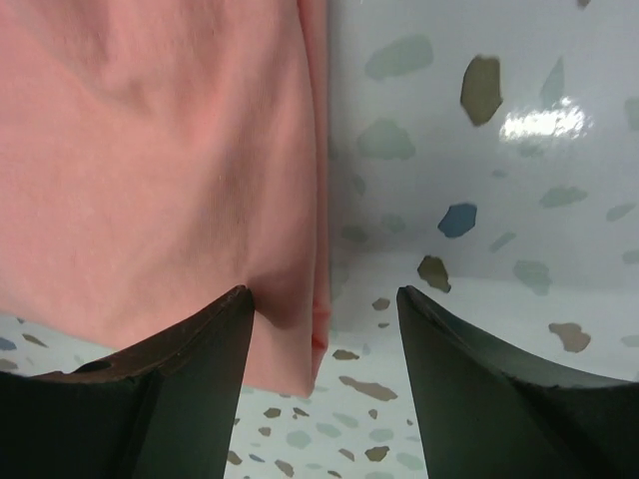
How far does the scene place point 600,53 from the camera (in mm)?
109

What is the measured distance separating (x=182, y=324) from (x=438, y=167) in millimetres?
96

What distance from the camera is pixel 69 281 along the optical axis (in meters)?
0.191

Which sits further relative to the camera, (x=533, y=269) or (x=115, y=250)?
(x=115, y=250)

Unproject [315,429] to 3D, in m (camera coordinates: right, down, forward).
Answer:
(-0.008, 0.112, 0.239)

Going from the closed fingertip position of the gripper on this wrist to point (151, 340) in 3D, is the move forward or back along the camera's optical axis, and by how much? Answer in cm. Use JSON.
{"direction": "back", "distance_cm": 5.8}

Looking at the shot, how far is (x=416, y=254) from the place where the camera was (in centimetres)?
15.7

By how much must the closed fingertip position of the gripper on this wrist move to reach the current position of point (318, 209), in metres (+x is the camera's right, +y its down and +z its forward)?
(-0.002, -0.032, 0.000)

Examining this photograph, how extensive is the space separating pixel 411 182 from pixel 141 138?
102 millimetres

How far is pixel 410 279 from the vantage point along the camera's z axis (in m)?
0.164

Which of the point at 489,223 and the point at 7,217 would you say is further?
the point at 7,217

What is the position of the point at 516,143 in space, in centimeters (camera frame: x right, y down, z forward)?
(6.1, -3.3, 12.6)

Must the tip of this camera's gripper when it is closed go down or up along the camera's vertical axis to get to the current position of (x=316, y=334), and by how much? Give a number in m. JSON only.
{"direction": "down", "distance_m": 0.022}

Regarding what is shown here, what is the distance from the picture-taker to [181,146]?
142 millimetres

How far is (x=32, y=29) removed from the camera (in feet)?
0.444

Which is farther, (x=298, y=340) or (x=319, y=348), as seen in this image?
(x=319, y=348)

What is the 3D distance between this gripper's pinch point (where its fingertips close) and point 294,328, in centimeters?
2.2

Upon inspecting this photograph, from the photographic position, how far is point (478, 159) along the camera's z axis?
0.432 feet

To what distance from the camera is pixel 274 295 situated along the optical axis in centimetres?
15.3

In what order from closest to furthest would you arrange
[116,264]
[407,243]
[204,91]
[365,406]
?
[204,91] → [407,243] → [116,264] → [365,406]

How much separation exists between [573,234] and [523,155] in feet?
0.118

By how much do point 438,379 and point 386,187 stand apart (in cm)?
7.3

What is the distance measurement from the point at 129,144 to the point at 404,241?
113 millimetres

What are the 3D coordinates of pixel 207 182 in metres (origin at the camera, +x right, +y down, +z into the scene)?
(-0.044, -0.023, 0.143)

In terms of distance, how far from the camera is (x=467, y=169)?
134 mm

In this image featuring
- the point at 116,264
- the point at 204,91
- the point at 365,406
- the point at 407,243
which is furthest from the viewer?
the point at 365,406

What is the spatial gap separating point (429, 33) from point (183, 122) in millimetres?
86
